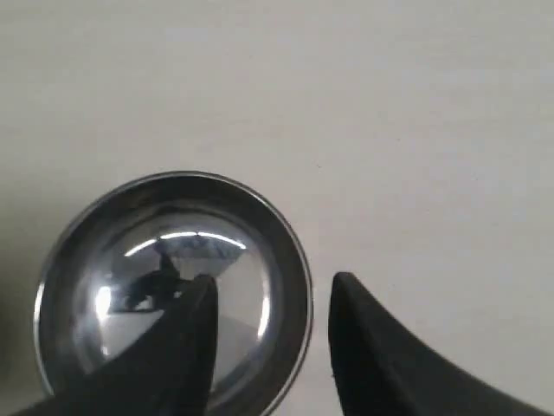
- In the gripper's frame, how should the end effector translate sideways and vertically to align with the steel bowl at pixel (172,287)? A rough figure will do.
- Left by 6 centimeters, down by 8 centimeters.
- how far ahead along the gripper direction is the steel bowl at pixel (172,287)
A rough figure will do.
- 13 centimeters.
